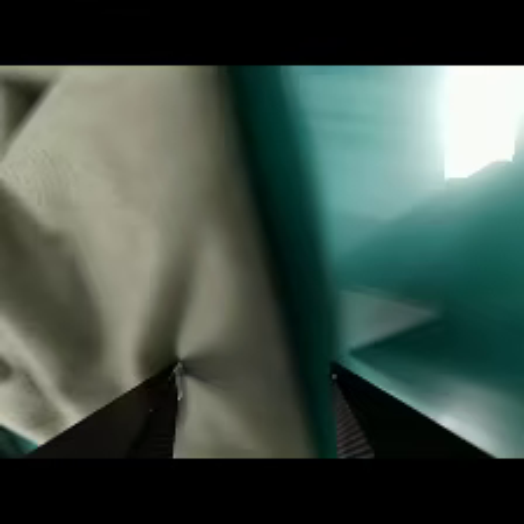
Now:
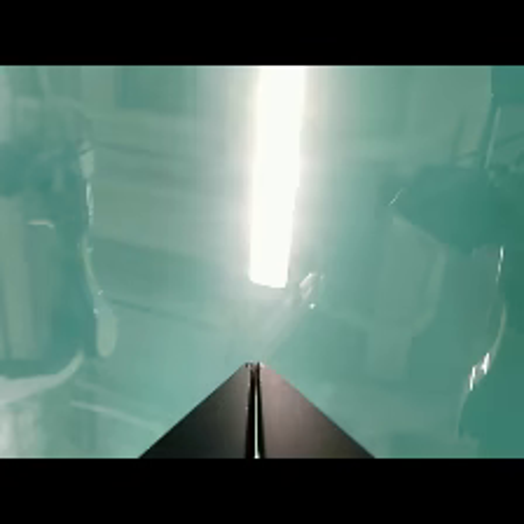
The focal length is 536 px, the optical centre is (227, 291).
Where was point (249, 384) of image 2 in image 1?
on the gripper
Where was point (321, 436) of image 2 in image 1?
on the gripper
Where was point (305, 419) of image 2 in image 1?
on the gripper
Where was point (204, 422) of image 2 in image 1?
on the gripper
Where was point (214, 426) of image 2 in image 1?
on the gripper
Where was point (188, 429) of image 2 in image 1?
on the gripper
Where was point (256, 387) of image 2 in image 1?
on the gripper
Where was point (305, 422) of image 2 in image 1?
on the gripper
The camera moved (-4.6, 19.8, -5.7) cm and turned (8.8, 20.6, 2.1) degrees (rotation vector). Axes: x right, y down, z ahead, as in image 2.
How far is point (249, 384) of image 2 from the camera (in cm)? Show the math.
Same point in image 1: it moves with the camera, so can't triangulate
Estimated depth ≈ 17.3 cm
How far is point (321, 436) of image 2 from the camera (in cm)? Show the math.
Same point in image 1: it moves with the camera, so can't triangulate
Estimated depth ≈ 13.5 cm
